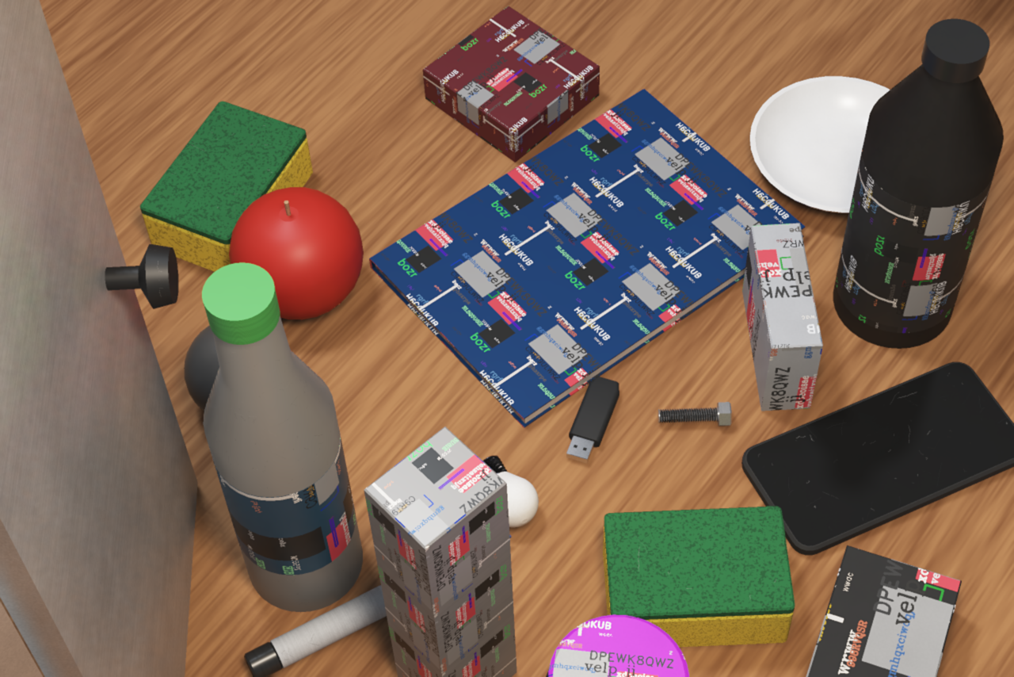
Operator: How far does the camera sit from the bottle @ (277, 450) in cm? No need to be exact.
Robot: That's 78 centimetres.
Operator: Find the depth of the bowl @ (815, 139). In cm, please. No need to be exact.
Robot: I'd say 107 centimetres.
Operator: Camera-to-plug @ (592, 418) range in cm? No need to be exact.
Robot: Somewhere near 95 centimetres.
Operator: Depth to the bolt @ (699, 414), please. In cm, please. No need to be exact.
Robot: About 95 centimetres from the camera.
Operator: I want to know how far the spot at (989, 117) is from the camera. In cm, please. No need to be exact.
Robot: Looks like 87 centimetres.
